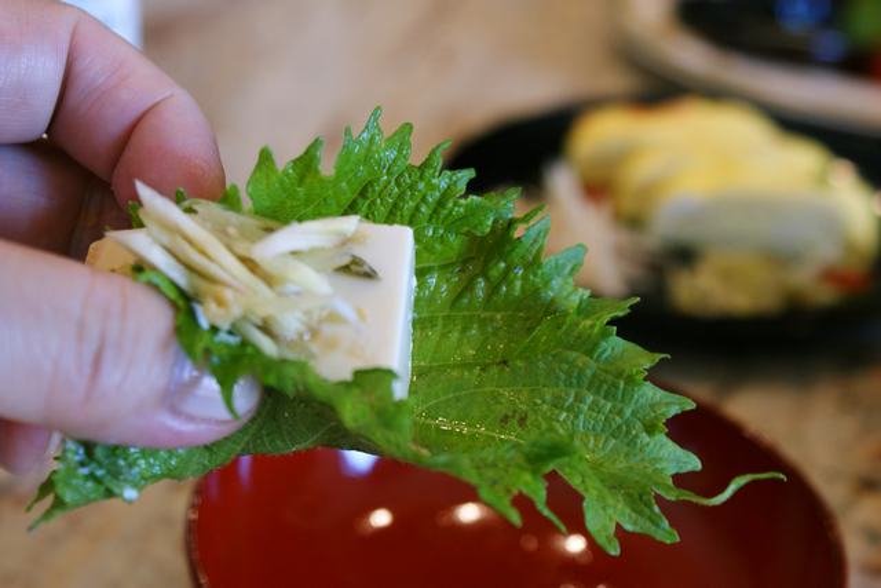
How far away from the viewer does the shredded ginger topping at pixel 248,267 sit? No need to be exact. 0.22 metres.
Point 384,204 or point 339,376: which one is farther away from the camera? I'd go with point 384,204.
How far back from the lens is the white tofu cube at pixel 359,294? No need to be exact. Looks like 0.23 metres.
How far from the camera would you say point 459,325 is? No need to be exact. That's 0.26 metres.
